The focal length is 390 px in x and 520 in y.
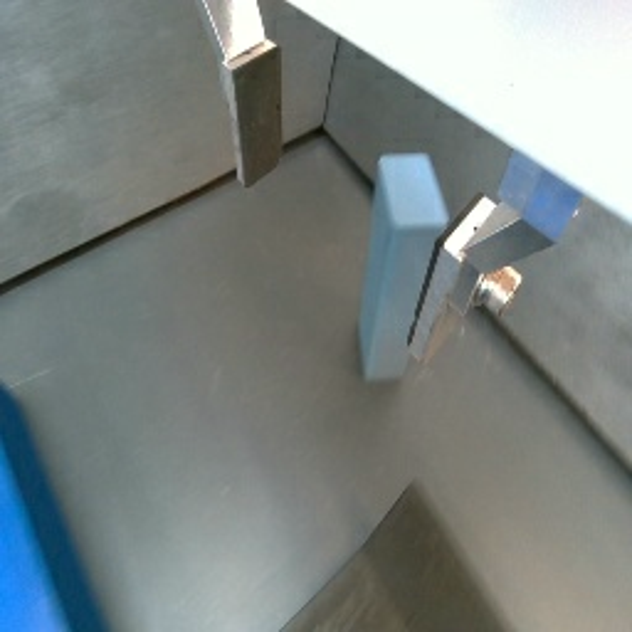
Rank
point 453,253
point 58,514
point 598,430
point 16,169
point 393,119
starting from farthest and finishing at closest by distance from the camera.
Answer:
1. point 393,119
2. point 16,169
3. point 598,430
4. point 58,514
5. point 453,253

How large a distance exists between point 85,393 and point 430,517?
0.700ft

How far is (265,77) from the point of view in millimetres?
113

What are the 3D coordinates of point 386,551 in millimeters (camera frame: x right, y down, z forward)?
(38, 86, 189)

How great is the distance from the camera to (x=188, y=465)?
0.225 m

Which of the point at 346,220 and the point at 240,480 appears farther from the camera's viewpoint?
the point at 346,220

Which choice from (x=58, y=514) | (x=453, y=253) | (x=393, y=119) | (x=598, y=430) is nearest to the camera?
(x=453, y=253)

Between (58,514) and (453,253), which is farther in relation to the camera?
(58,514)

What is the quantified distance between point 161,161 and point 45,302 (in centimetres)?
11.9

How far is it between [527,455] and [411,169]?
5.80 inches

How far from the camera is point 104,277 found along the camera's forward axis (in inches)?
11.51

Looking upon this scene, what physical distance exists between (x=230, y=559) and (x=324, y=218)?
0.684ft

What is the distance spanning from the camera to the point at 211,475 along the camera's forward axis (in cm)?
22.3

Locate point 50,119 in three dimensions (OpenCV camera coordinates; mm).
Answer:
(-190, -110, 281)

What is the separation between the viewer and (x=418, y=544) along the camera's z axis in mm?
179

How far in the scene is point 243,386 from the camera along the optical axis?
0.822 ft

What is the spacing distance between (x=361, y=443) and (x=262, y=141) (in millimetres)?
155

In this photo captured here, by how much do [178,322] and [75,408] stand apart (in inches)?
2.98

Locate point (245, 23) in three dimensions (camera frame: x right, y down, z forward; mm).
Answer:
(-19, -65, 113)

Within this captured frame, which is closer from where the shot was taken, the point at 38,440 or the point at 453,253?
the point at 453,253

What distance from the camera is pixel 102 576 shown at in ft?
0.647

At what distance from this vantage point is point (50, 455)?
22.7 cm

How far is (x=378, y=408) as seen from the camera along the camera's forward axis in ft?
0.801
